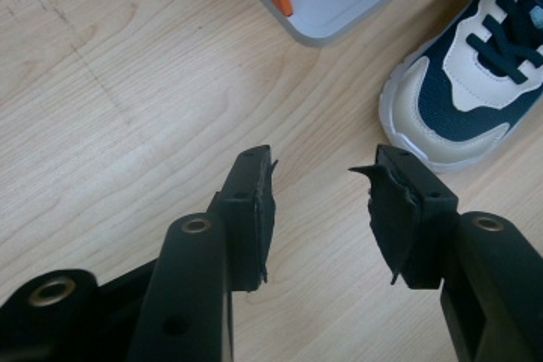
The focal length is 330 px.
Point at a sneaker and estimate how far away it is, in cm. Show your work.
Location: (465, 86)
Edges: (454, 21), (532, 104)
Apparent span = √((532 − 454)² + (104 − 21)²) = 114 px
Actual span ≈ 7.4 cm
Distance from the camera = focal length × actual span ÷ apparent span = 330 × 7.4 ÷ 114 = 21.4 cm
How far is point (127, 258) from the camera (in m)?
0.21
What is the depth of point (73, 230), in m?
0.21
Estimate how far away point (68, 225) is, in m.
0.21
